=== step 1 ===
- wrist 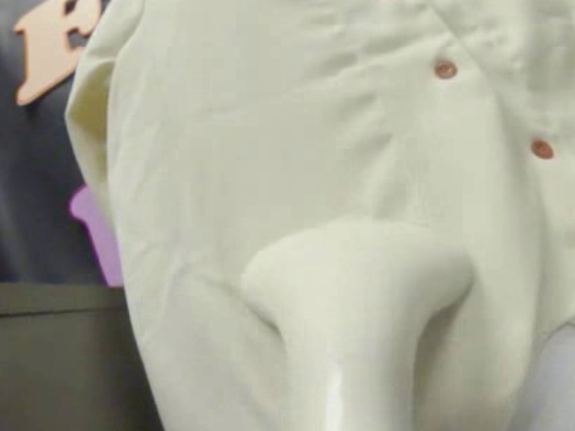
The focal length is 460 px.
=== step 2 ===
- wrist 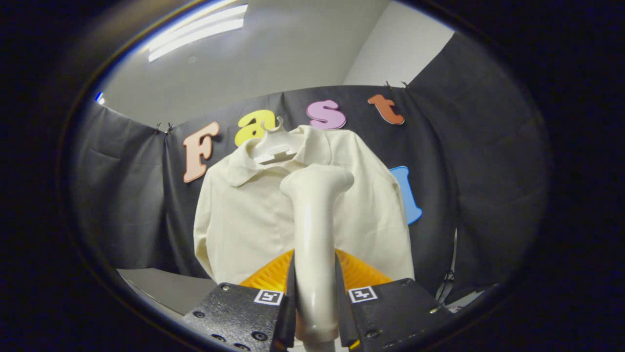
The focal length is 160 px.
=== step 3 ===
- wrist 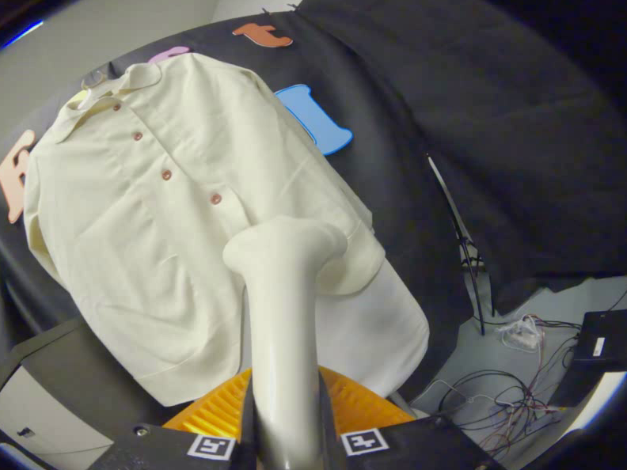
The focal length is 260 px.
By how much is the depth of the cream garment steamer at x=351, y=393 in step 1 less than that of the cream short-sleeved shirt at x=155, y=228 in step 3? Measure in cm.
15.1 cm
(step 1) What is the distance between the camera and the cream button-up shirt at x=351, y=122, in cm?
27.2 cm
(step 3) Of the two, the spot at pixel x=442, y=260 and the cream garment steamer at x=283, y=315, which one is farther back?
The spot at pixel x=442, y=260
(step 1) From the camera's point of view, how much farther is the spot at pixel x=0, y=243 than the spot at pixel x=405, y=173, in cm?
44.8 cm
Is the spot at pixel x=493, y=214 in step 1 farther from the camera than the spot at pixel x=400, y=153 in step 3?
No
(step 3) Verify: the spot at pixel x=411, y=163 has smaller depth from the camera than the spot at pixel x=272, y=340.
No
